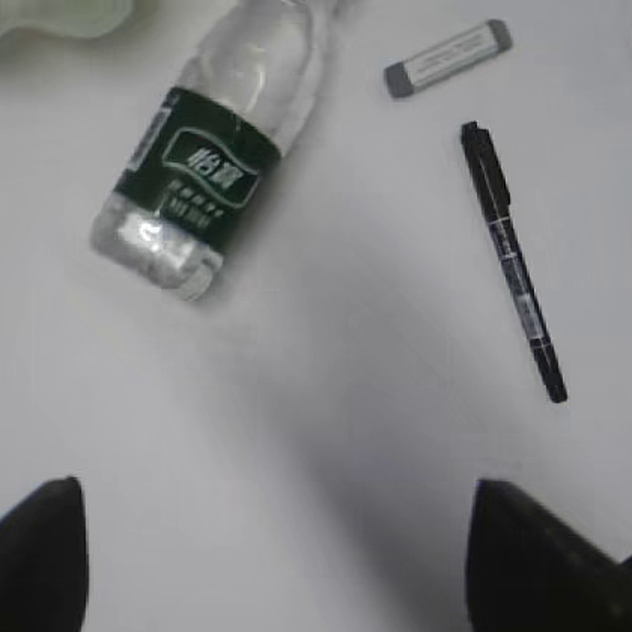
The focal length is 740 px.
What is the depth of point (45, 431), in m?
0.366
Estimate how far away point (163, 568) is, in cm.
36.1
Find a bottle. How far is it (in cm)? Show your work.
Pixel: (235, 112)
Edge pixels: (167, 96), (277, 160)
Span in pixels = √((277 - 167)² + (160 - 96)²) = 127 px
Actual span ≈ 5.5 cm
Distance from the camera = focal length · actual span / span in pixels = 740 · 5.5 / 127 = 32.0 cm
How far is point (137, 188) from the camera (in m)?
0.311
